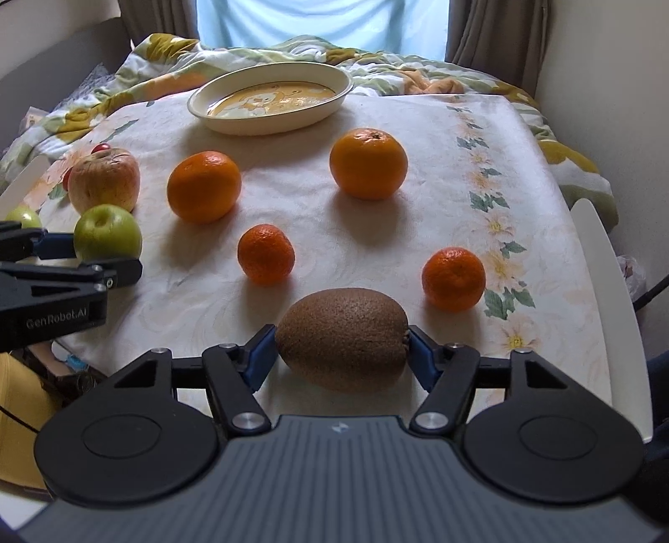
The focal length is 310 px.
Tell me how far into the scene pixel (126, 192) sits, measured from the camera.
Answer:
About 8.0 in.
Give the depth of pixel (392, 187) relative to the camera.
Answer:
About 8.4 in.
Between pixel (457, 118) and pixel (454, 170), what's the distance?
Answer:
About 4.6 in.
